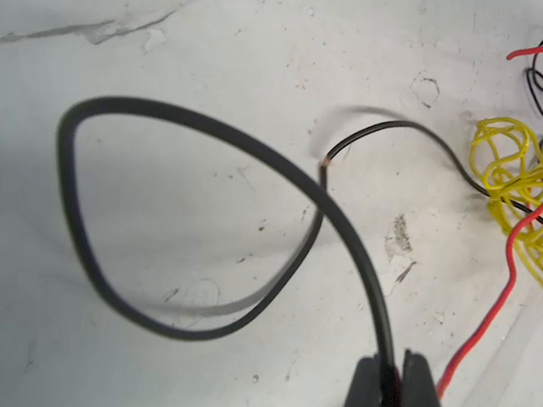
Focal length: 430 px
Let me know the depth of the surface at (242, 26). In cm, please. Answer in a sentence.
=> The surface at (242, 26) appears at a camera distance of 19.2 centimeters.
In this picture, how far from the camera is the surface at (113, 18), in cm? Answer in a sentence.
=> The surface at (113, 18) has a depth from the camera of 17.1 centimeters.
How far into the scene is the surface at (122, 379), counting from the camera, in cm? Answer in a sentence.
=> In camera coordinates, the surface at (122, 379) has a depth of 16.3 centimeters.
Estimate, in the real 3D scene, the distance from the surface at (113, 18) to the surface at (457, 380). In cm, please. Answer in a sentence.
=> Between the surface at (113, 18) and the surface at (457, 380), the distance is 22.4 centimeters.
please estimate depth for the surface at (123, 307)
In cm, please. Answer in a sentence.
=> From where the picture was taken, the surface at (123, 307) is about 16.4 centimeters away.
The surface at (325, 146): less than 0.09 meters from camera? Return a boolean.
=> False
